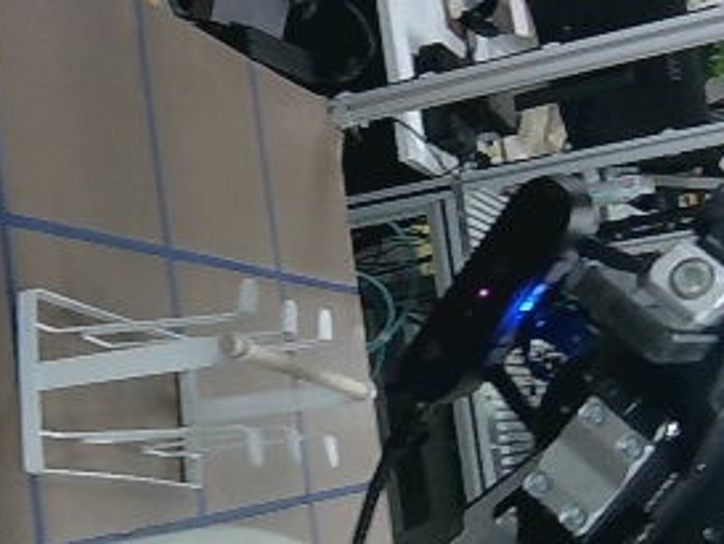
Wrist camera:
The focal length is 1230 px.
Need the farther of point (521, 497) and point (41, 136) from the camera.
Point (41, 136)
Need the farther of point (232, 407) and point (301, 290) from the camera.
Point (301, 290)
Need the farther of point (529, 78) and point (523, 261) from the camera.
Point (529, 78)
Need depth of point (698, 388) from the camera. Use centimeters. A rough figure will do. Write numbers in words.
Thirty-three centimetres
